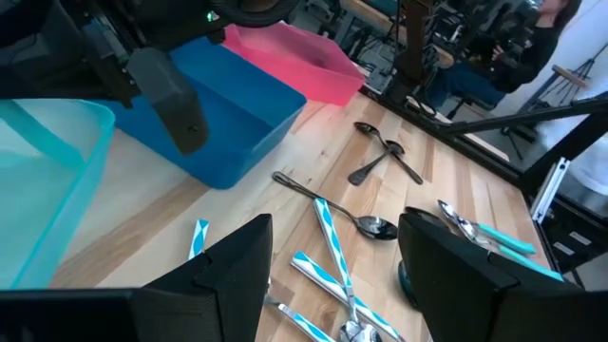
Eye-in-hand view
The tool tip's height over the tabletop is eighteen centimetres.
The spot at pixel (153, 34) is sixteen centimetres above the tabletop.
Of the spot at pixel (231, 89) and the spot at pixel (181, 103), the spot at pixel (181, 103) is higher.
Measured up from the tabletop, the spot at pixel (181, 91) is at seventeen centimetres.
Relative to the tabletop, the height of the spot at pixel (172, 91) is seventeen centimetres.
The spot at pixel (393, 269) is zero centimetres above the tabletop.
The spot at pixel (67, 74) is fourteen centimetres above the tabletop.
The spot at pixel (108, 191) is zero centimetres above the tabletop.
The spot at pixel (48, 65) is fourteen centimetres above the tabletop.
